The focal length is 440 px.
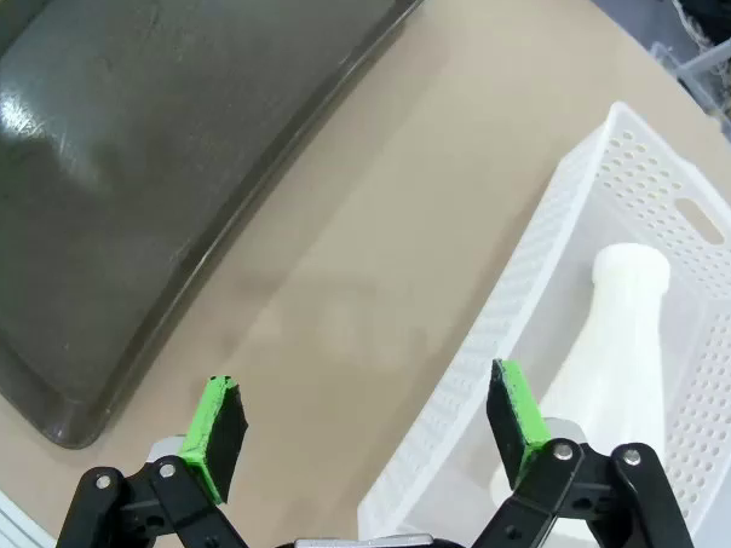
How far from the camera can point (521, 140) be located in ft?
0.910

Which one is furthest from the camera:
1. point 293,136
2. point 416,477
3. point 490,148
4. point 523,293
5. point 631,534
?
point 490,148

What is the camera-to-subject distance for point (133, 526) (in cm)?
8.0

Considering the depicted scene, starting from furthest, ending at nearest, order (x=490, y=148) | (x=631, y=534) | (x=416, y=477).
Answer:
(x=490, y=148)
(x=416, y=477)
(x=631, y=534)

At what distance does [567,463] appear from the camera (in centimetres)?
8.4

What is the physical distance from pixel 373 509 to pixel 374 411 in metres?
0.057

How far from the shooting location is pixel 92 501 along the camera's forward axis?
0.240 ft

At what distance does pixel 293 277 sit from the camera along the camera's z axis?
247 mm

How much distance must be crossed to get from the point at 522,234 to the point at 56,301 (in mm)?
297

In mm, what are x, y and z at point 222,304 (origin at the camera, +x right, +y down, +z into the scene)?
(-81, 17, 240)

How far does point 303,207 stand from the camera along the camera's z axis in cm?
25.2

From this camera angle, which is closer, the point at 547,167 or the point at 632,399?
the point at 632,399

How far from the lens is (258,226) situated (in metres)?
0.247

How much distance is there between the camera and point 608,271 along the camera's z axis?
0.778 feet

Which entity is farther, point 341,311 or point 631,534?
point 341,311

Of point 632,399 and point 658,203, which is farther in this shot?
point 658,203

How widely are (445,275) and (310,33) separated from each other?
0.180 m

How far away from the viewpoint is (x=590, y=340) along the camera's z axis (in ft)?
0.733

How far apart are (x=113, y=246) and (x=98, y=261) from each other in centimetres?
1.3

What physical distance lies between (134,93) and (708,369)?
457 millimetres

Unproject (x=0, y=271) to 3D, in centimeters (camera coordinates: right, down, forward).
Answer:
(-23.6, -0.2, 21.4)

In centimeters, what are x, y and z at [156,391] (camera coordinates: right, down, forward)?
(-12.1, 6.8, 22.9)

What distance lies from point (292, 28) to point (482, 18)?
0.142m
